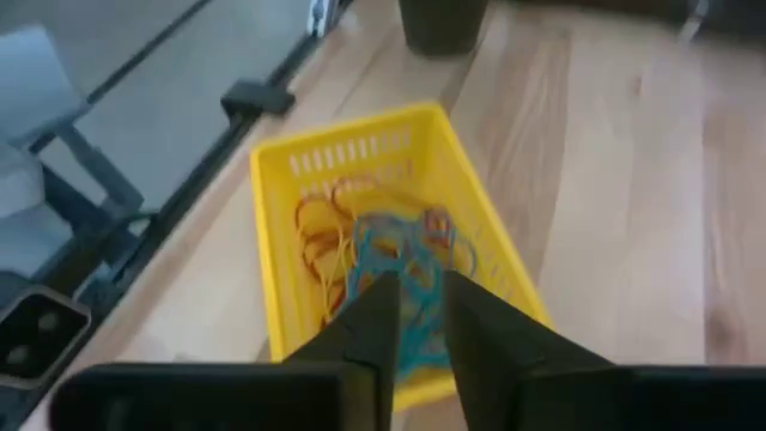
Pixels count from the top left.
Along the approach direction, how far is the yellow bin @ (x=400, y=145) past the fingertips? 15.0 cm
